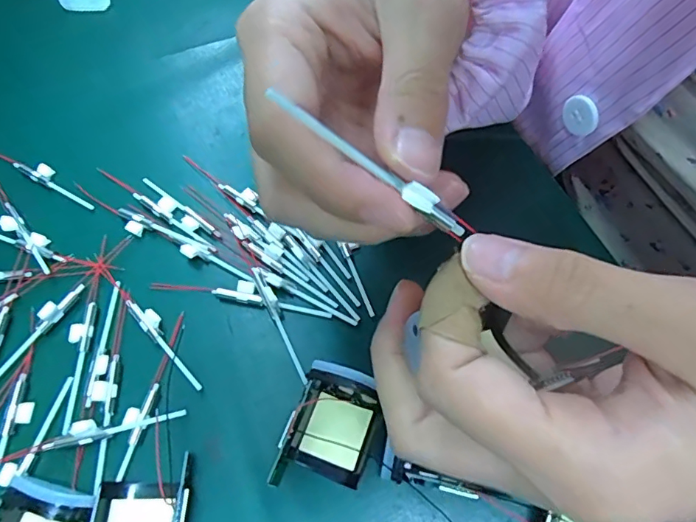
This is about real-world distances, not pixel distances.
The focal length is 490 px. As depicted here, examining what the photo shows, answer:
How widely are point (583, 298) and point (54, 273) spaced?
24.3 centimetres

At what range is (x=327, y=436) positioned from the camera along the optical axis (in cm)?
21.1

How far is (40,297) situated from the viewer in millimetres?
243

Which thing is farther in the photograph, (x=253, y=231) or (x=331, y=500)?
(x=253, y=231)

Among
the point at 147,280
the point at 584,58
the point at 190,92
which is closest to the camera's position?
the point at 584,58

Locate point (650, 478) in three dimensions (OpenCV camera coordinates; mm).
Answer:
(60, 43, 98)

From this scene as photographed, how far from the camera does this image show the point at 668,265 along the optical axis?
268 millimetres

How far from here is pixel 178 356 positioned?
0.23 meters

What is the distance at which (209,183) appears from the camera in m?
0.27

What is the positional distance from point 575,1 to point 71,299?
10.89 inches

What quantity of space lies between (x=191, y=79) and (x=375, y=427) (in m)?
0.25

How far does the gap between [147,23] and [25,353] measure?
243 mm

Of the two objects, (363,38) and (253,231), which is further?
(253,231)

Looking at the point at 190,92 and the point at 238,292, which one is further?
the point at 190,92

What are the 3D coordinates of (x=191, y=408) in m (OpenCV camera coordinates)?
(-0.069, 0.064, 0.215)

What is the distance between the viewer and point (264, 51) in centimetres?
12.7

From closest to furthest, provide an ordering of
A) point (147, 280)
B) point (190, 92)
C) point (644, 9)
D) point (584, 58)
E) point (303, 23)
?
point (303, 23)
point (644, 9)
point (584, 58)
point (147, 280)
point (190, 92)

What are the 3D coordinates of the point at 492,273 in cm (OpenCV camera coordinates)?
(3.5, 0.3, 12.0)

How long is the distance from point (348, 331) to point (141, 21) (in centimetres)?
28.0

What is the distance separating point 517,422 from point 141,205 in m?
0.23

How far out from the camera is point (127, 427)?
0.21 meters

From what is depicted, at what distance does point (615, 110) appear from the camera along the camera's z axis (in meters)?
0.22

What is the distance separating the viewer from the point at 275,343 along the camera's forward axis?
0.762 ft
